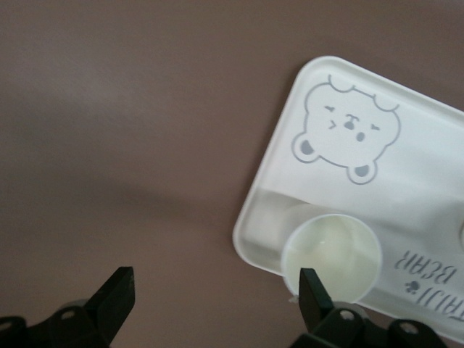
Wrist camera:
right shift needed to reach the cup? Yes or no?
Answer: yes
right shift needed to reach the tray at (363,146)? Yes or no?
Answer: yes
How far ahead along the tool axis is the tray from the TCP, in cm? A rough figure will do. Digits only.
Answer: 13
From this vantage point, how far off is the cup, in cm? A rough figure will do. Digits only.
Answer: 30
